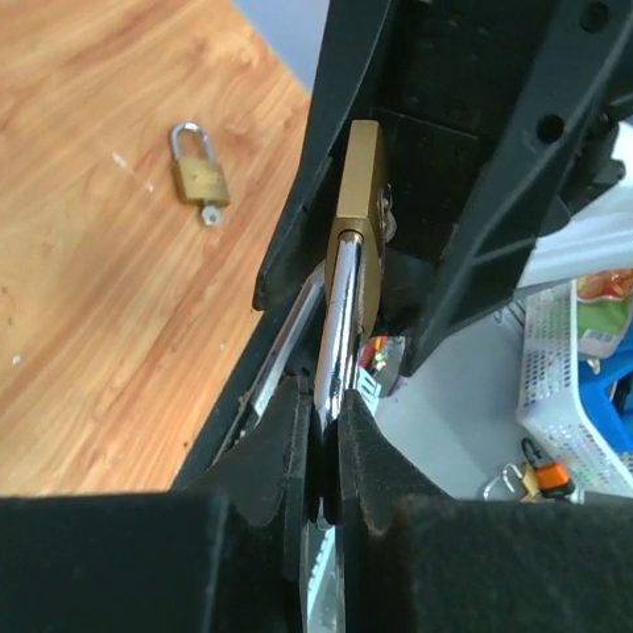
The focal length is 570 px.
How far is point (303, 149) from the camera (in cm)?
16.7
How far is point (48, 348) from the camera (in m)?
0.382
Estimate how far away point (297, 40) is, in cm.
73.1
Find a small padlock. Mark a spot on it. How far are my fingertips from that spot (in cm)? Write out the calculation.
Where the fingertips would meet: pixel (321, 393), depth ≈ 14.9 cm
Small padlock: pixel (203, 187), depth ≈ 50.6 cm
Ahead = object depth - fingertip depth = 50.6 - 14.9 = 35.7 cm
Right of the fingertips ≈ -10.6 cm
Down from the fingertips ≈ -13.8 cm
Total distance = √(ahead² + right² + down²) = √(35.7² + (-10.6)² + (-13.8)²) = 39.7 cm
